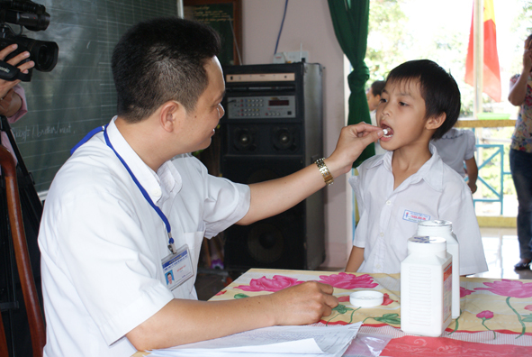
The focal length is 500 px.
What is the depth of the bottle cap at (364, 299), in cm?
100.3
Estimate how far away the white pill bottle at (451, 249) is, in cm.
87.5
